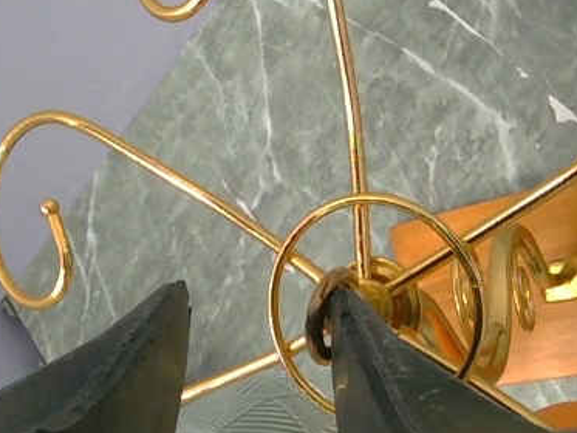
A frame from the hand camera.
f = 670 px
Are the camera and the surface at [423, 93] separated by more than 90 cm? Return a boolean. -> false
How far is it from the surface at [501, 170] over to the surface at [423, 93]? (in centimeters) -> 8.1
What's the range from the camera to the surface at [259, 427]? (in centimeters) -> 23.9
